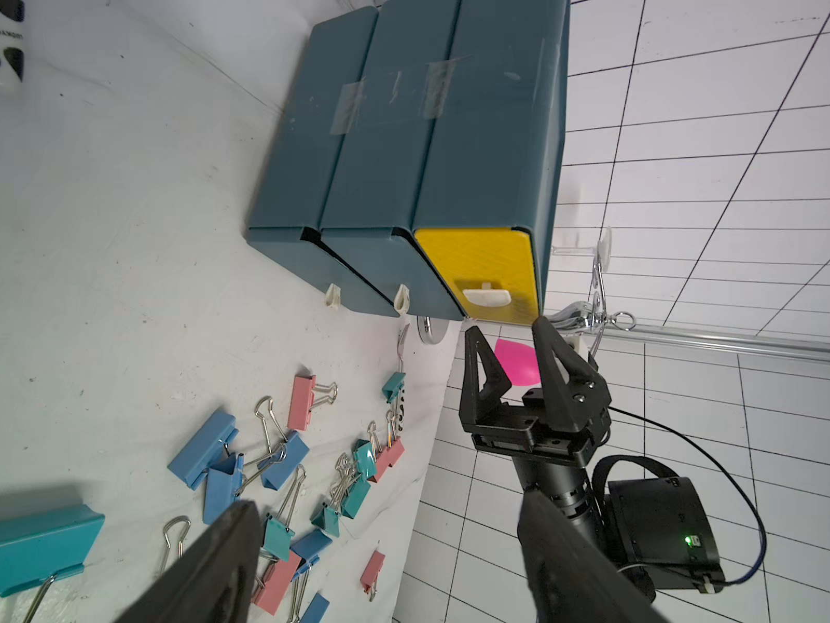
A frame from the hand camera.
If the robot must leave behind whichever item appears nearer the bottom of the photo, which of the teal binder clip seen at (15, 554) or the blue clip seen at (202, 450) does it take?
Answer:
the blue clip
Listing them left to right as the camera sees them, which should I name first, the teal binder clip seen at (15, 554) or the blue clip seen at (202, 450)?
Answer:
the teal binder clip
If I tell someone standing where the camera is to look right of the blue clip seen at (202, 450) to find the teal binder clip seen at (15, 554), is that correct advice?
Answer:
no
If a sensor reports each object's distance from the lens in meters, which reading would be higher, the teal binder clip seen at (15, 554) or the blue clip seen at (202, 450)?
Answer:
the blue clip
